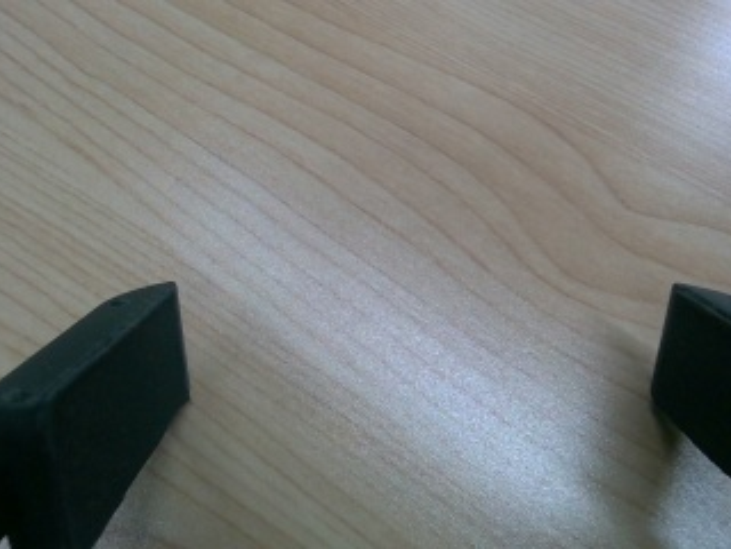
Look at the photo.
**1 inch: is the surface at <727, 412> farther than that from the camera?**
yes

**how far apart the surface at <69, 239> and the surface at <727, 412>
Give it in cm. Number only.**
13.1

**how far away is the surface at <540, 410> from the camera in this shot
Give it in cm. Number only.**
9.6

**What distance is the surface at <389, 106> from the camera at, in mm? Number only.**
132

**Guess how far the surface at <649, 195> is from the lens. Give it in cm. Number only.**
11.8

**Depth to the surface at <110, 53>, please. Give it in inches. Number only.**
5.6

